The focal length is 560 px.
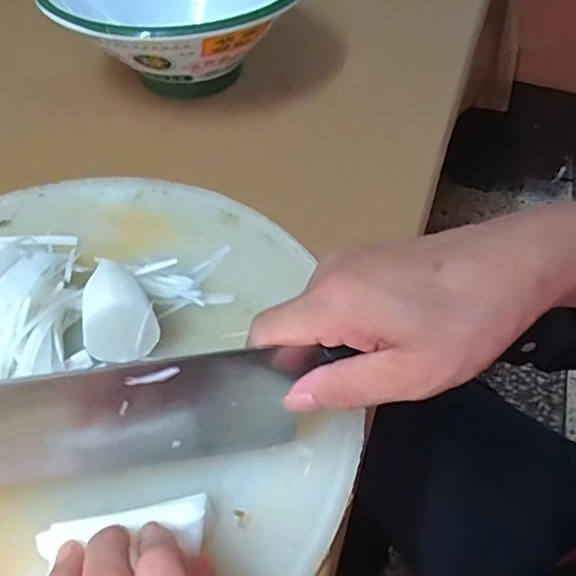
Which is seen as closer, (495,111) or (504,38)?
(504,38)

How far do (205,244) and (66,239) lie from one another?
0.319 feet

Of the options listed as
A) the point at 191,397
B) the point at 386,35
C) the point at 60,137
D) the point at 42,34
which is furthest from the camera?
the point at 386,35

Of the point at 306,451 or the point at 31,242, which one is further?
the point at 31,242

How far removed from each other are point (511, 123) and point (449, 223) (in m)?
0.31

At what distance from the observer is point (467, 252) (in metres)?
0.21

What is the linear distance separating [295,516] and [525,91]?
3.946ft

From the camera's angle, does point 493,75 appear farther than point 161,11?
Yes

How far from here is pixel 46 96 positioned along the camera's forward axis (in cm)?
55.0

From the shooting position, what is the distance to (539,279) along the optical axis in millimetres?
211

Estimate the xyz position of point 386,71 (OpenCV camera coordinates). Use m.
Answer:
(0.125, -0.275, 0.706)

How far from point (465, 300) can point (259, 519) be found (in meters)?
0.15

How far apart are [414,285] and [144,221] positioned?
0.26m

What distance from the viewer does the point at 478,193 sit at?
1.50 metres

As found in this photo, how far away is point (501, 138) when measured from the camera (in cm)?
131.0

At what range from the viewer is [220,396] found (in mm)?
296

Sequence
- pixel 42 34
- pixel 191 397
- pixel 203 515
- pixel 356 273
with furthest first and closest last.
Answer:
pixel 42 34
pixel 191 397
pixel 203 515
pixel 356 273

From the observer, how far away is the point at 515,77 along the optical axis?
1.19 meters

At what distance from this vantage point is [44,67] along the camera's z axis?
0.53 meters

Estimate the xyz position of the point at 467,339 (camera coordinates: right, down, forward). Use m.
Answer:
(0.066, 0.019, 0.208)

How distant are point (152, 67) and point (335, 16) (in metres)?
0.29

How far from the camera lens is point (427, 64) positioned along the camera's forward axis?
27.16 inches

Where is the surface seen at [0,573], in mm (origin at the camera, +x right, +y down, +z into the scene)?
(-131, 130, 262)
